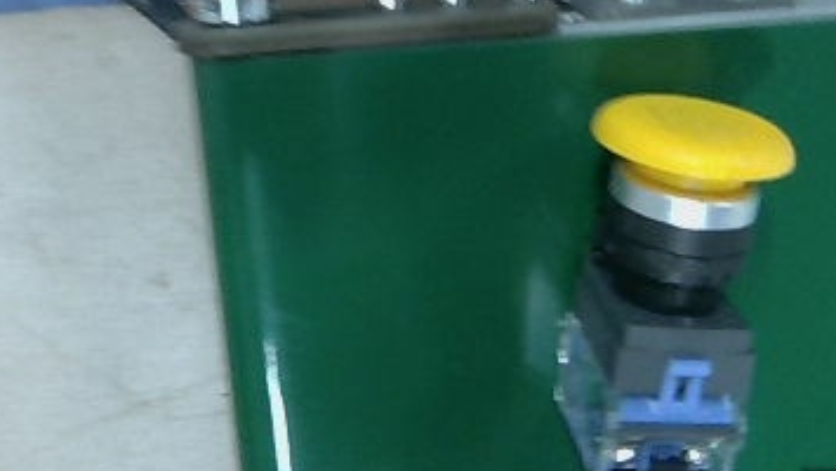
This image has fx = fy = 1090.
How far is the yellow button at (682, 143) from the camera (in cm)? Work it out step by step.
Real size ≈ 3.9 cm
Edge pixels: (599, 143), (790, 143)
Size in pixels = 790 - 599 = 191 px
Distance from the camera = focal length · real size / size in pixels = 1090 · 3.9 / 191 = 22.3 cm
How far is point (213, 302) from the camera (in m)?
0.318
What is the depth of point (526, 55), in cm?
23.4
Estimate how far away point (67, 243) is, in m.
0.311
